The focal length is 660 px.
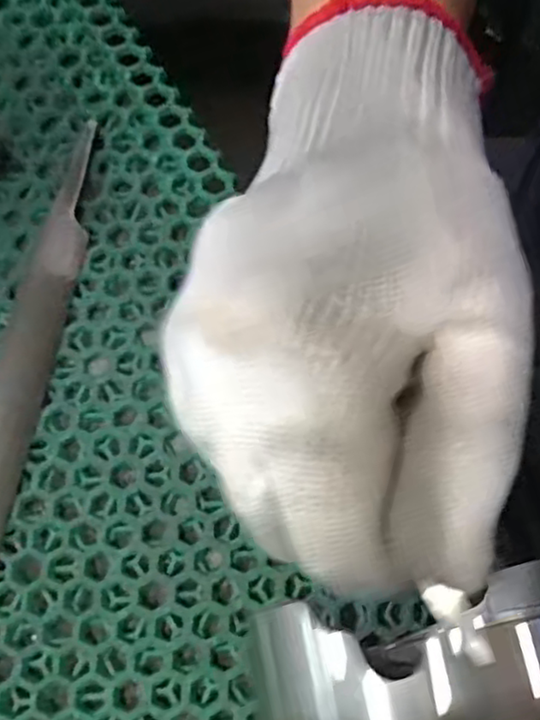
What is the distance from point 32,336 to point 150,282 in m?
0.05

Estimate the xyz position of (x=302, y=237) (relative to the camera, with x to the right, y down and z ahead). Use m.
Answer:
(0.008, -0.022, 0.133)

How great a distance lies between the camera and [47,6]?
0.32 m

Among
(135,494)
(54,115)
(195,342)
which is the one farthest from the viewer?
(54,115)

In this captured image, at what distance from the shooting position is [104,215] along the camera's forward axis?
0.918ft

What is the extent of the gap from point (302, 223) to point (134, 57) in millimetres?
207

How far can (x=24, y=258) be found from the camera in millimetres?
276

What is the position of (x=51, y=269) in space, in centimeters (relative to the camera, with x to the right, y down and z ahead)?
(-7.7, -2.9, 26.8)

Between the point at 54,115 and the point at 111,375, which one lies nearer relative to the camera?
the point at 111,375

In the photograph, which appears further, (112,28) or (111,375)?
(112,28)

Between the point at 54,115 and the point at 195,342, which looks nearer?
the point at 195,342

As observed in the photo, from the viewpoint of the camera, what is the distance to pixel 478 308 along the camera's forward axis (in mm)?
123

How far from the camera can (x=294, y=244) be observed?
0.13 metres

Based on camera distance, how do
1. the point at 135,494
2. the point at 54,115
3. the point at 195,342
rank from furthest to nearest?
the point at 54,115
the point at 135,494
the point at 195,342

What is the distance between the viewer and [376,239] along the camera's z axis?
5.02 inches

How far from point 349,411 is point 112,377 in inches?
5.94

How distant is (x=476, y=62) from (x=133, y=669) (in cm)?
20.2

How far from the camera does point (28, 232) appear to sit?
28.1 centimetres

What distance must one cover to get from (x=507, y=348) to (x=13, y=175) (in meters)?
0.23

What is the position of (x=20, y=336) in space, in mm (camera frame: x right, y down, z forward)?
(-87, -4, 262)

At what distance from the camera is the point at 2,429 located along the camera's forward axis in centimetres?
24.7

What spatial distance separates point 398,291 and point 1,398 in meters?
0.18

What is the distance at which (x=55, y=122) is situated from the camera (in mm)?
300
